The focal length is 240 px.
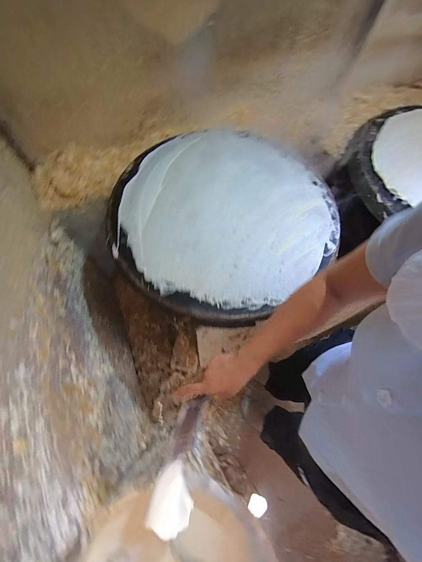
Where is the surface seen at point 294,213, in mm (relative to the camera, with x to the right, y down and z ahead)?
(238, -192, 673)

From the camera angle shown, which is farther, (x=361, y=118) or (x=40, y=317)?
(x=361, y=118)

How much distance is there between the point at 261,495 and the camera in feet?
3.45

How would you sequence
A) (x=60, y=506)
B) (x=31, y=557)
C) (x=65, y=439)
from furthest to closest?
(x=65, y=439)
(x=60, y=506)
(x=31, y=557)

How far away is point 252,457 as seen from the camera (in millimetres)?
1108

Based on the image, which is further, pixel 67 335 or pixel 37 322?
pixel 67 335

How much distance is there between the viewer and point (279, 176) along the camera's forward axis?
29.07 inches

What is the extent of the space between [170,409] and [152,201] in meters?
0.90

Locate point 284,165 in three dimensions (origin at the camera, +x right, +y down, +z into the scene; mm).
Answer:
(237, -376, 762)

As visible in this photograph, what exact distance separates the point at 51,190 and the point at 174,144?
44.3 cm

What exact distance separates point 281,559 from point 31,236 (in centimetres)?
152.4

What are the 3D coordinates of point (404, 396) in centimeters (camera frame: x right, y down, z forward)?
(16.8, 10.0, 20.3)

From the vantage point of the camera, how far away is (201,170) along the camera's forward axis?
0.69 meters

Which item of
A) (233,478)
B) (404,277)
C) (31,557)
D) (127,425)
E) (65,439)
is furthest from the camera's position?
(233,478)

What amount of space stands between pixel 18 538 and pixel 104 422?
1.078ft

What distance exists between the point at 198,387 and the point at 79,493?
0.29m

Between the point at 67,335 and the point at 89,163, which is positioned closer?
the point at 67,335

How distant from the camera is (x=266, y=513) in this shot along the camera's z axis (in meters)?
1.02

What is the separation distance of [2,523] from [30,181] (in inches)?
32.85

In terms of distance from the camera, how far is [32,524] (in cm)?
33.2

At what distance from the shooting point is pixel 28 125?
2.439 feet

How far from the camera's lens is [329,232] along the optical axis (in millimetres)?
658

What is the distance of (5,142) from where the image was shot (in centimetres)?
67.2
